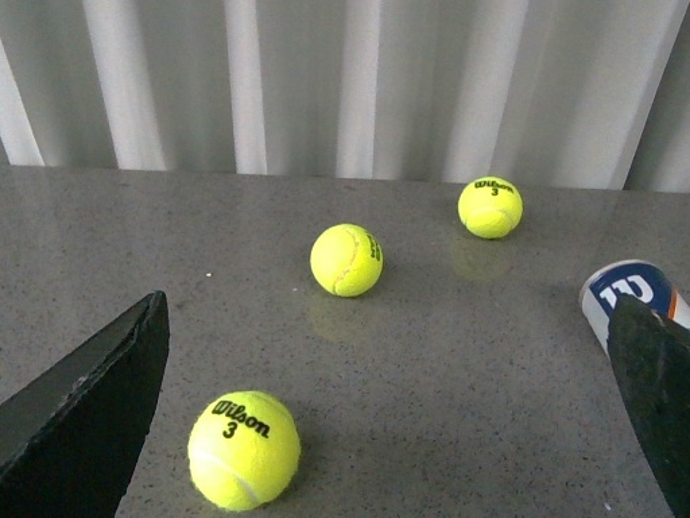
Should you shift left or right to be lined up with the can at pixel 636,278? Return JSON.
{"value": "right"}

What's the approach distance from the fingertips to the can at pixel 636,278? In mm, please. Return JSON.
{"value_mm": 230}

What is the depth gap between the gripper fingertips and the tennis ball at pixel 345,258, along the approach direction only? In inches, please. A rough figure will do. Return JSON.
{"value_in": 12}

